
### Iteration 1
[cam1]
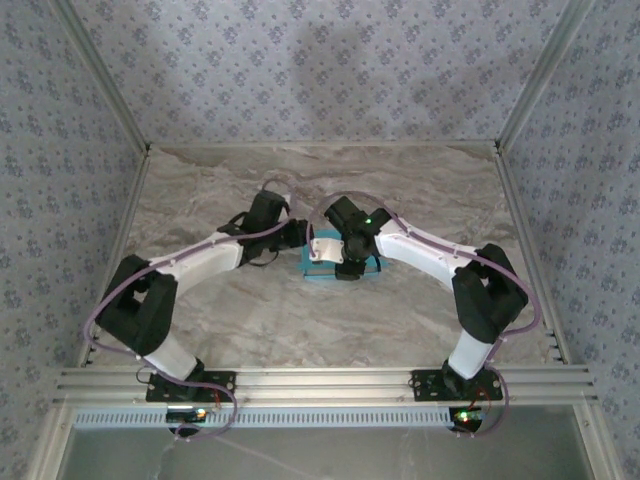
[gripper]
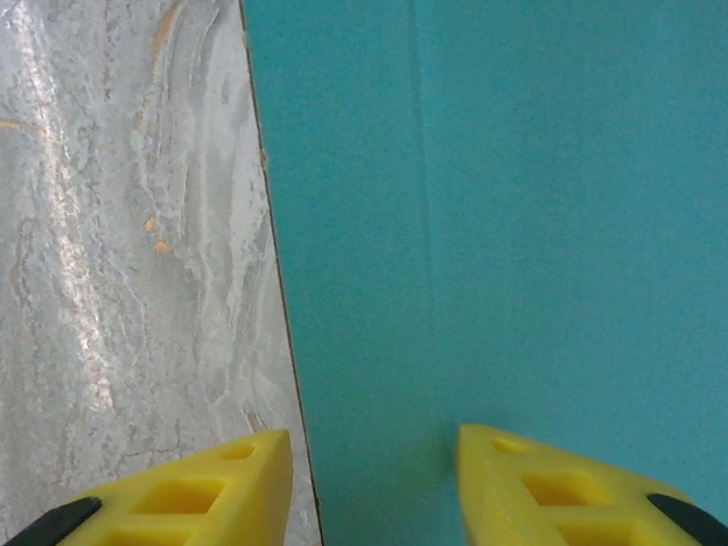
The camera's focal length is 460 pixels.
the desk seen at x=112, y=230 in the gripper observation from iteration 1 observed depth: 14.4 centimeters

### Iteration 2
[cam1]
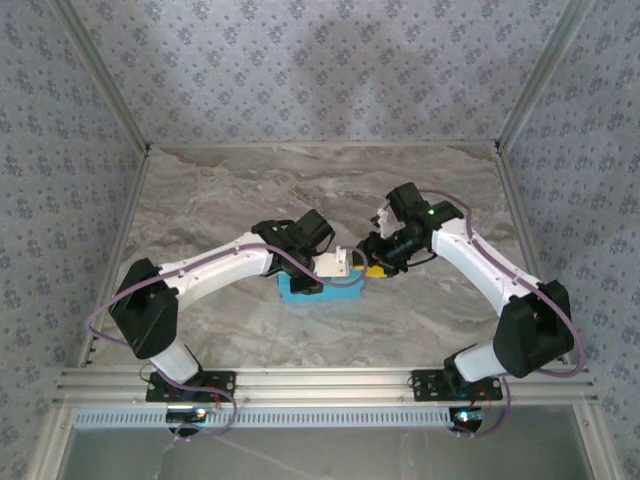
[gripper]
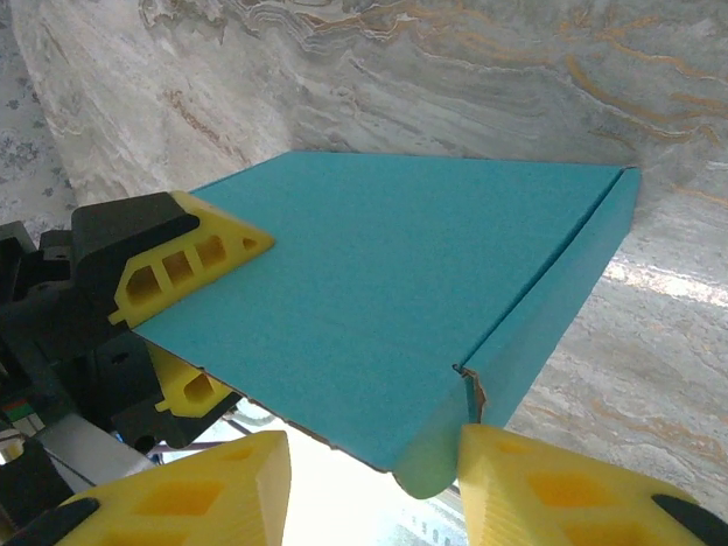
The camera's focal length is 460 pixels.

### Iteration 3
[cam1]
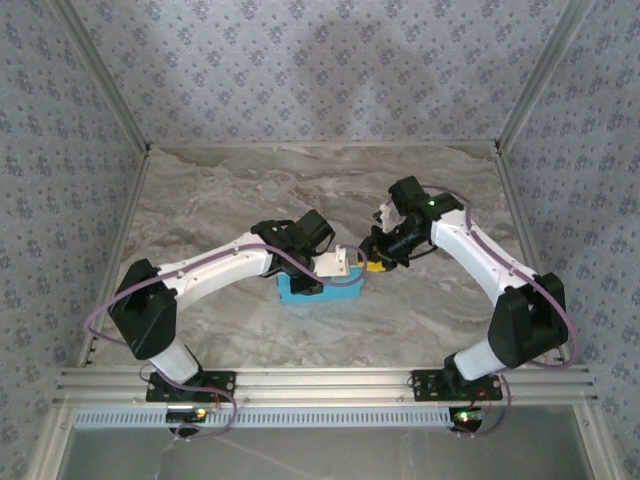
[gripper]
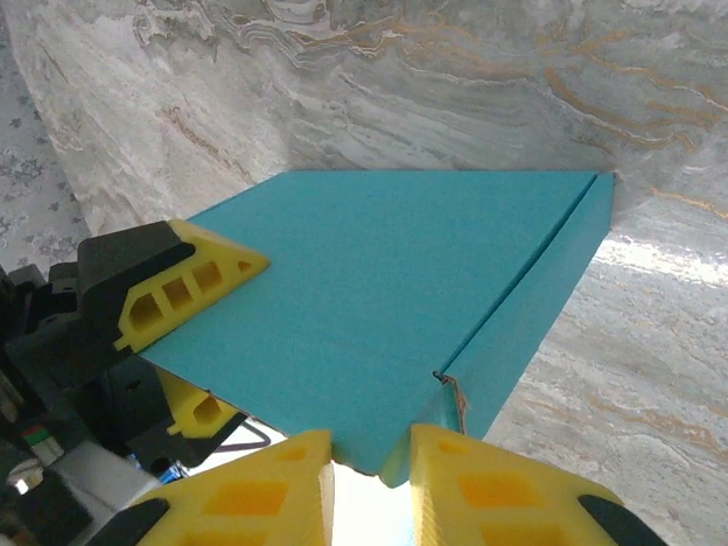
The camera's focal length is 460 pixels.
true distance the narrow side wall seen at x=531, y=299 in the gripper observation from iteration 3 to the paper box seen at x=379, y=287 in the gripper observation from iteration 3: 4.5 centimeters
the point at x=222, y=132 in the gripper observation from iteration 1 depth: 14.3 centimeters
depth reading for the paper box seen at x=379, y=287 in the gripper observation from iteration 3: 14.2 centimeters
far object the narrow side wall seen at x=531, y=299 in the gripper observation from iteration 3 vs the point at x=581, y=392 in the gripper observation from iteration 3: The point at x=581, y=392 in the gripper observation from iteration 3
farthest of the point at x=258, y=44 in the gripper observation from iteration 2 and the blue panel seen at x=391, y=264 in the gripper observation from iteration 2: The point at x=258, y=44 in the gripper observation from iteration 2
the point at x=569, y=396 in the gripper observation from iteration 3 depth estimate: 24.1 centimeters
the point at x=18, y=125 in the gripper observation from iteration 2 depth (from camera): 58.5 centimeters
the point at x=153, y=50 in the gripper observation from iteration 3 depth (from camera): 34.6 centimeters
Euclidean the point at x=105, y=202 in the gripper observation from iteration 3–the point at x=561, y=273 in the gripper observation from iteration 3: 55.8 centimeters
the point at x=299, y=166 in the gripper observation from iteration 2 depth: 25.3 centimeters
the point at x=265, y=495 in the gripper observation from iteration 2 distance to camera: 7.5 centimeters
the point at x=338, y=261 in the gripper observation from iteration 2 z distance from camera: 14.6 centimeters
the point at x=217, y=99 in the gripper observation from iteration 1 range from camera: 14.1 centimeters
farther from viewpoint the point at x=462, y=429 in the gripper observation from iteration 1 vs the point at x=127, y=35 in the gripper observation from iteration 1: The point at x=127, y=35 in the gripper observation from iteration 1
